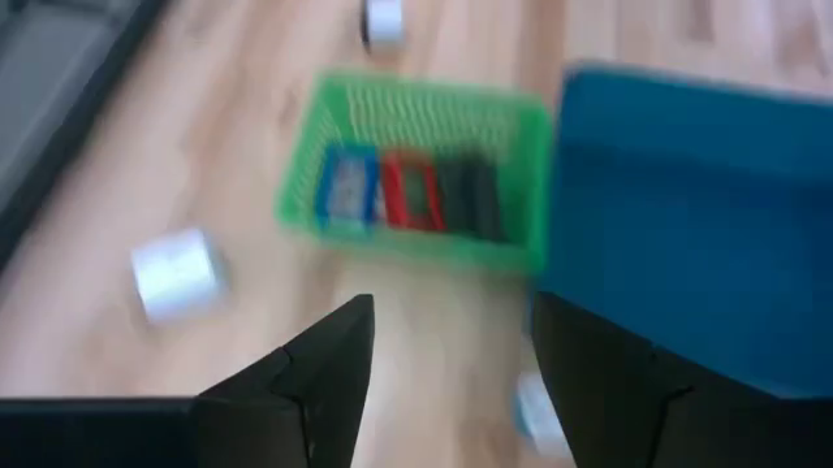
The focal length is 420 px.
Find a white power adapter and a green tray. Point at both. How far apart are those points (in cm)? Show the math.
White power adapter: pixel (177, 272), depth ≈ 26.1 cm
Green tray: pixel (374, 109), depth ≈ 29.4 cm
Difference across the image ≈ 16.3 cm
Depth difference = 29.4 − 26.1 = 3.3 cm
Distance = √(difference across the image² + depth difference²) = √(16.3² + 3.3²) = 16.6 cm
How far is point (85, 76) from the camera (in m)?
0.337
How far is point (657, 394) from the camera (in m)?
0.059
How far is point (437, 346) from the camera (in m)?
0.272
